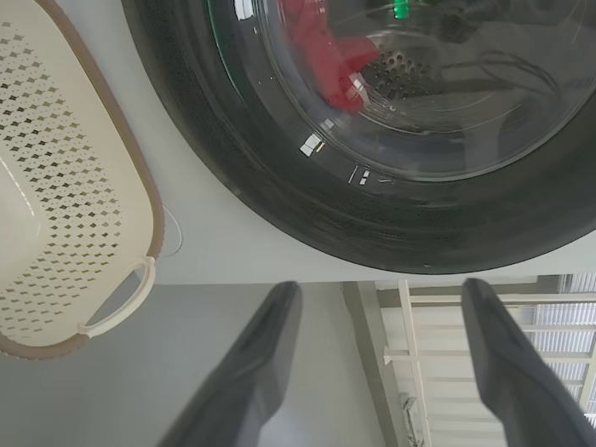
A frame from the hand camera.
The depth of the surface at (202, 107) is 38.9 centimetres.
The z-distance from the camera to the surface at (230, 312) is 89.8 centimetres.
The surface at (146, 65) and the surface at (235, 299) differ in depth, and the closer of them is the surface at (146, 65).
